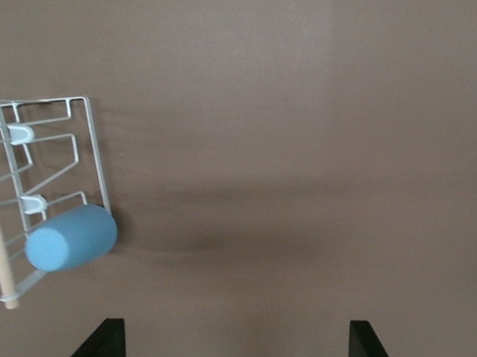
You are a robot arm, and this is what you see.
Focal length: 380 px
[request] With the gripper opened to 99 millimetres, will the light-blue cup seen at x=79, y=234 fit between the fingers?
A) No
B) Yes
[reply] B
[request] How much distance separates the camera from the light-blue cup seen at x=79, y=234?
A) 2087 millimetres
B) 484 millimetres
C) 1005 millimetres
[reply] B
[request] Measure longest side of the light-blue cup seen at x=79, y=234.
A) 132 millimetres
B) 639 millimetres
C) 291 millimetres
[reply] A
